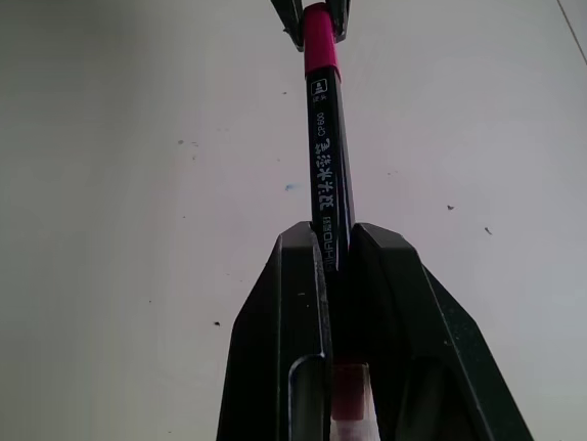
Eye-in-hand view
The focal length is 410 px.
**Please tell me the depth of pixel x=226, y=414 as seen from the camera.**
5.5 cm

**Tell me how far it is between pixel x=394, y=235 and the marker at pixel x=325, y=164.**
2.6 cm

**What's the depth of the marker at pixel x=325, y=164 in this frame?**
9.9 cm

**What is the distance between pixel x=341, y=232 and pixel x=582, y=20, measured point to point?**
32.2 cm

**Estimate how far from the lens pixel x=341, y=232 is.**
9.1 cm

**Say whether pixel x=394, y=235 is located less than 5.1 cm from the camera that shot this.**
no

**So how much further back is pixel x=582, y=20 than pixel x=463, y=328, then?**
23.3 cm

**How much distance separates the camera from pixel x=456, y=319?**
6.5 cm

